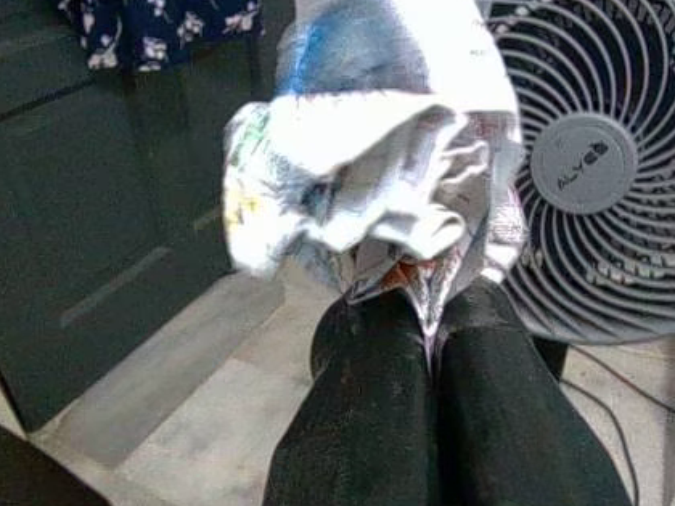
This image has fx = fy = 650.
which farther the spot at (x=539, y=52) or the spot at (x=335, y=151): the spot at (x=539, y=52)
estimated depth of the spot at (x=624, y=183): 367 mm
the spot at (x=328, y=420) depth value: 64 mm
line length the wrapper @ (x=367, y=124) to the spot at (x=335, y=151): 5 mm
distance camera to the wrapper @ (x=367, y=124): 76 mm
